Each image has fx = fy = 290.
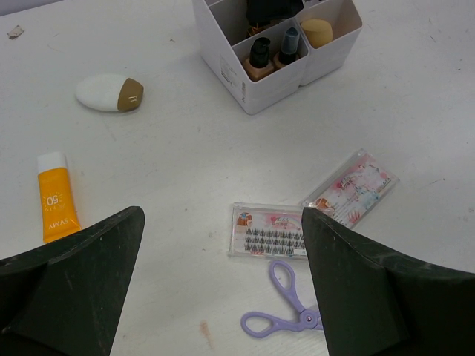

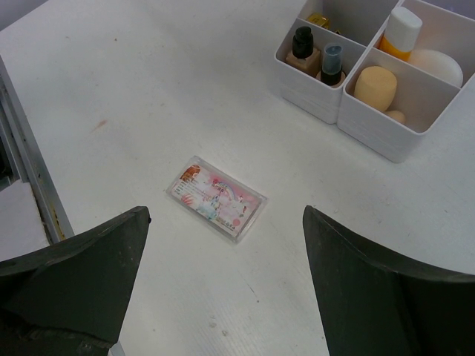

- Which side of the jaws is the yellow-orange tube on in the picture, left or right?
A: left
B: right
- B
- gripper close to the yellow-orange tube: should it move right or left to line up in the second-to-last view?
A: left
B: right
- A
